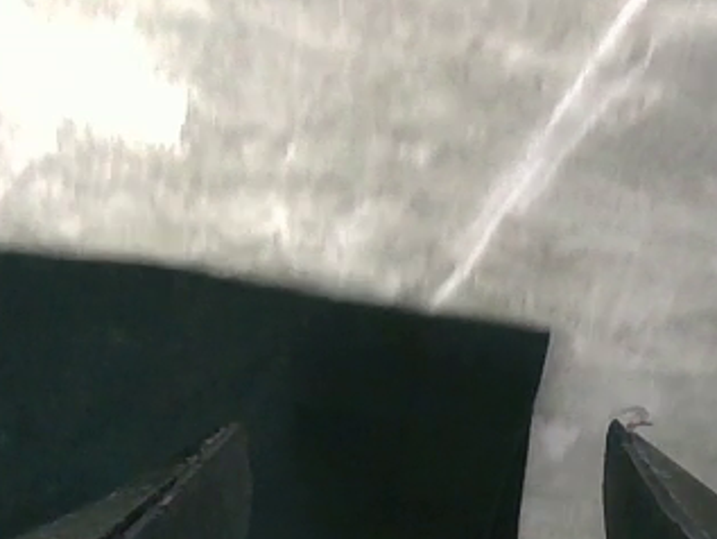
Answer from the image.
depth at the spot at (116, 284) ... 7 inches
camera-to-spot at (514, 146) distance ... 7 inches
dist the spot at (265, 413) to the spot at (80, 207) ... 2 inches
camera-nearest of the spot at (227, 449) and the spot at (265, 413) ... the spot at (227, 449)
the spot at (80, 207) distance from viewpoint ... 7 inches
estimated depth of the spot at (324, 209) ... 7 inches
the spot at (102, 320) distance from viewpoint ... 7 inches
